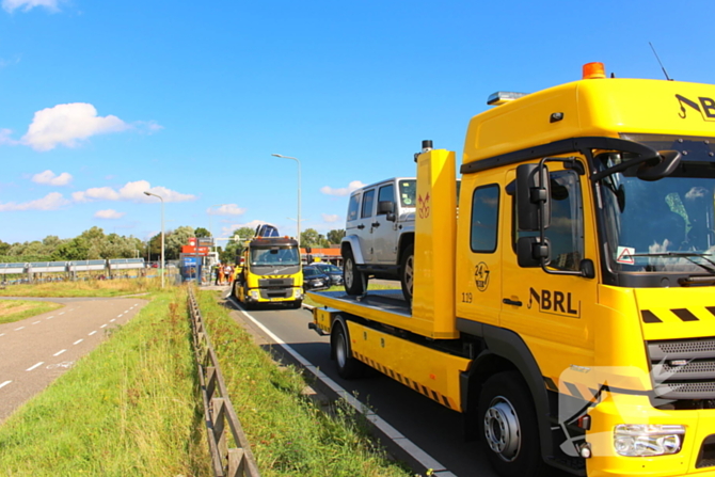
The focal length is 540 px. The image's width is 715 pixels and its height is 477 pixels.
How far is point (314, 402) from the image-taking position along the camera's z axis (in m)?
7.00

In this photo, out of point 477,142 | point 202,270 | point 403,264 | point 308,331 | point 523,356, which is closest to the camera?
point 523,356

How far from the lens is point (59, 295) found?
41636mm

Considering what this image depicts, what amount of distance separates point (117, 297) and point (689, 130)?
39382 mm

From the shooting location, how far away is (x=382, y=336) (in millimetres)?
7200

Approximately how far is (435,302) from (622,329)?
7.67ft

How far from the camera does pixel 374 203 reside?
8.69m

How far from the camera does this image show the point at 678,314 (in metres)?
3.51

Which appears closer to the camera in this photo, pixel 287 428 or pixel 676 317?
pixel 676 317

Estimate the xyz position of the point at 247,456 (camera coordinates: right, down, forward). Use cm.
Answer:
(-69, 135, 337)

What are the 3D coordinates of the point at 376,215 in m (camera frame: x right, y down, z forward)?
(0.29, -0.37, 8.51)

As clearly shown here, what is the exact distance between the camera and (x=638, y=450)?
3417 millimetres

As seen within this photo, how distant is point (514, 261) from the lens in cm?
456

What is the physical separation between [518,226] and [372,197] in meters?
4.48

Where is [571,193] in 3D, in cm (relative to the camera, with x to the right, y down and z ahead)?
(160, -33, 407)

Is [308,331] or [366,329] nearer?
[366,329]

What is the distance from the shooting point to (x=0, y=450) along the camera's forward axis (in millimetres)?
6624

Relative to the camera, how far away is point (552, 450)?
12.9ft

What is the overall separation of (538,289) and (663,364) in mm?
1039

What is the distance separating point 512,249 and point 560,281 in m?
0.64

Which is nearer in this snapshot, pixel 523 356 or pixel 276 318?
pixel 523 356

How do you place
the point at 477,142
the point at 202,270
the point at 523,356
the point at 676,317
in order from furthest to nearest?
the point at 202,270 > the point at 477,142 > the point at 523,356 > the point at 676,317

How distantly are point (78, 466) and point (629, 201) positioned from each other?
5.99 m
